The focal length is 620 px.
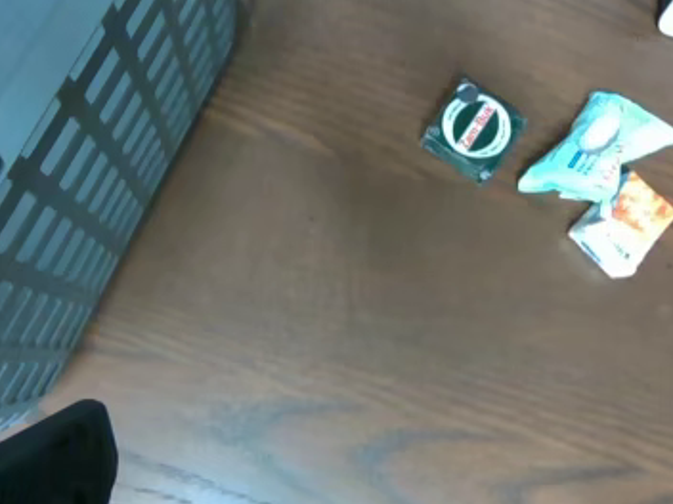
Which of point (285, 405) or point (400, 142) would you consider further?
point (400, 142)

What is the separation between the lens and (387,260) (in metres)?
0.483

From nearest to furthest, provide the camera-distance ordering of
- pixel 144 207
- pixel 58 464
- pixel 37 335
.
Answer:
pixel 58 464 < pixel 37 335 < pixel 144 207

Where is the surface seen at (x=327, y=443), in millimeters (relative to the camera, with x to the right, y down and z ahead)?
(-5, 137, 455)

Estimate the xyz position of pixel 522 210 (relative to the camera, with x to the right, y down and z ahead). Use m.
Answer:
(0.153, -0.034, 0.493)

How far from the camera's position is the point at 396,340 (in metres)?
0.471

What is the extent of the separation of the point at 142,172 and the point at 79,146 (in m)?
0.118

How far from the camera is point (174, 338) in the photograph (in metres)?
0.467

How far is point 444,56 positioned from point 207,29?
0.709 feet

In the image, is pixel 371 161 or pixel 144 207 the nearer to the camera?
pixel 144 207

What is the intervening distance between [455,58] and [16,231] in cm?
37.7

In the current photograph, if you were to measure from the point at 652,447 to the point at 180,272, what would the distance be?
1.254 ft

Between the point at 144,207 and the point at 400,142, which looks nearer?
the point at 144,207

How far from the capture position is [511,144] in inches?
19.01

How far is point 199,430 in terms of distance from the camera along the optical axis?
1.492 ft

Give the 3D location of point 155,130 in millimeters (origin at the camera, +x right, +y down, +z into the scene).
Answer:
(-108, -74, 388)

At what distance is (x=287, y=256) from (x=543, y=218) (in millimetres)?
208

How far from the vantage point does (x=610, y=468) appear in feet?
1.494

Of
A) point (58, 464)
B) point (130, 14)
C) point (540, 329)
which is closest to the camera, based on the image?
point (58, 464)

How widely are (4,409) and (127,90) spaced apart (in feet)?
0.640

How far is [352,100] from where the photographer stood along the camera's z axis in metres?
0.507

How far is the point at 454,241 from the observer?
1.597 feet

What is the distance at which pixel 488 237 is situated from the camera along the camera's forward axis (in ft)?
1.602
